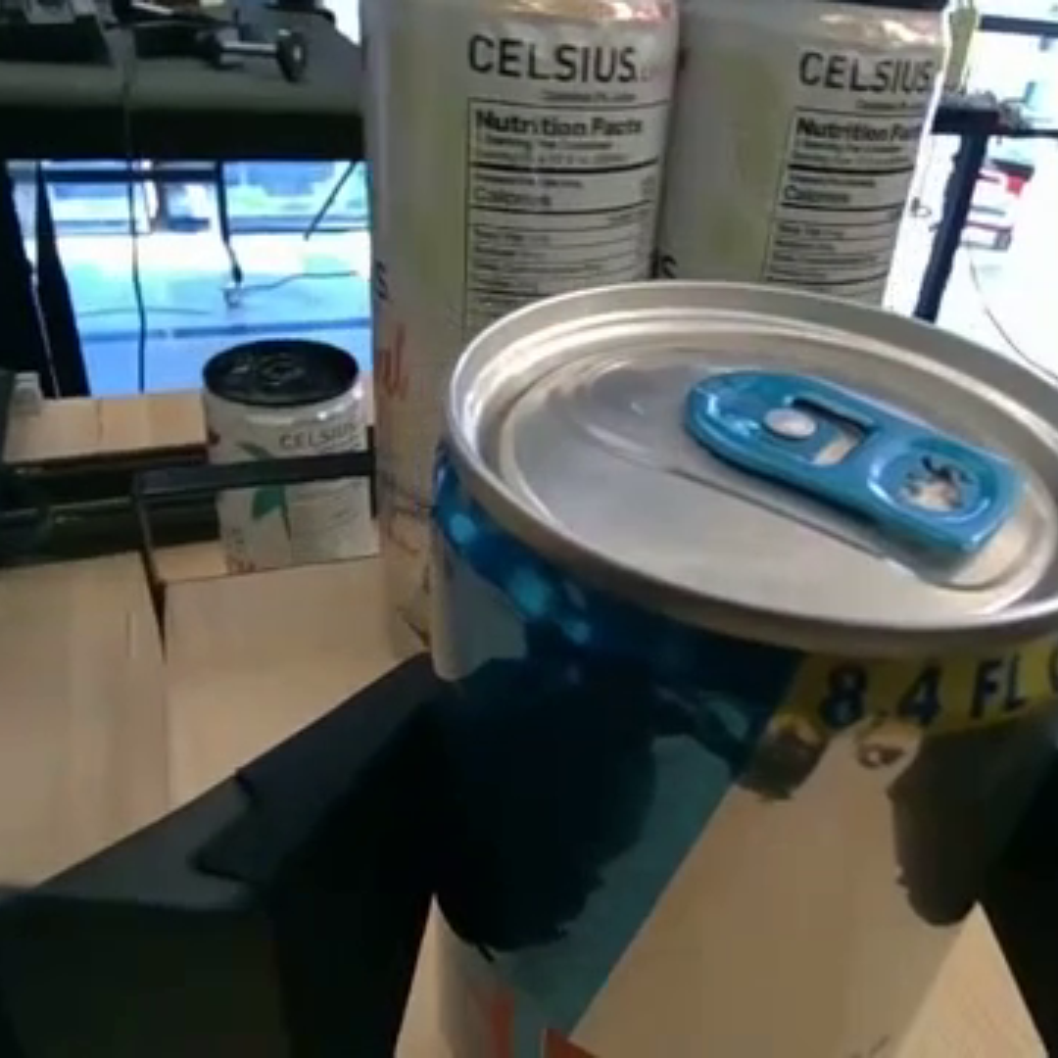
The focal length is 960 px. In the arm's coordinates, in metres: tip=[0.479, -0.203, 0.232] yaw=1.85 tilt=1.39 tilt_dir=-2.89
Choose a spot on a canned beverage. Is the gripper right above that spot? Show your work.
Canned beverage: pixel (786, 468)
Spot straight below the gripper: (719, 689)
Gap right in the image ≈ -0.001 m
Gap up in the image ≈ -0.015 m (measured parallel to the ground, though from here the point appears above the landing spot)
Image right, in the arm's axes = (cos(yaw), sin(yaw)) = (cos(1.85), sin(1.85)) = (-0.276, 0.961)
Image up, in the arm's axes = (-sin(yaw), cos(yaw)) = (-0.961, -0.276)
Move = gap right × image right + gap up × image up = -0.001 × (-0.276, 0.961) + (-0.015) × (-0.961, -0.276) = (0.015, 0.003) m
New position = tip + move = (0.479, -0.203) + (0.015, 0.003) = (0.494, -0.200) m
Length of the move = √(0.015² + 0.003²) = 0.015 m
Lined up (within 0.02 m)? 0.015 < 0.02, so yes
